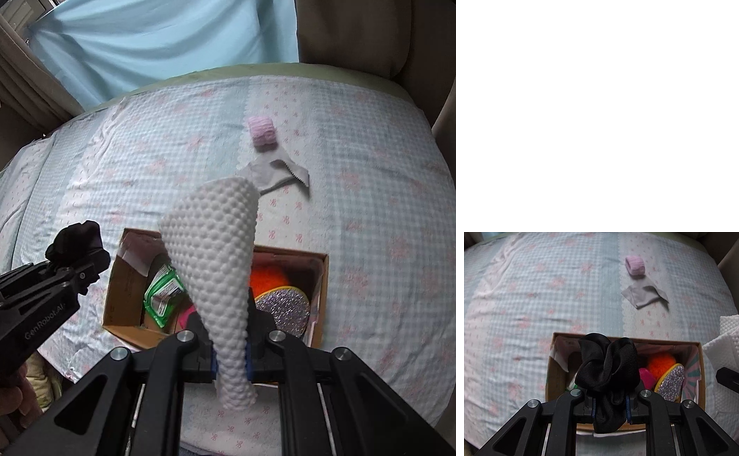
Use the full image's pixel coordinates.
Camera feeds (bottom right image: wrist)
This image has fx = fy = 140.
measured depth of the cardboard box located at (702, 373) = 25 cm
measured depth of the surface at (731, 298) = 42 cm
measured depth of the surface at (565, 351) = 31 cm
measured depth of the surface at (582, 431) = 22 cm
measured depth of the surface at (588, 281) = 40 cm
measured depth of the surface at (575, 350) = 33 cm
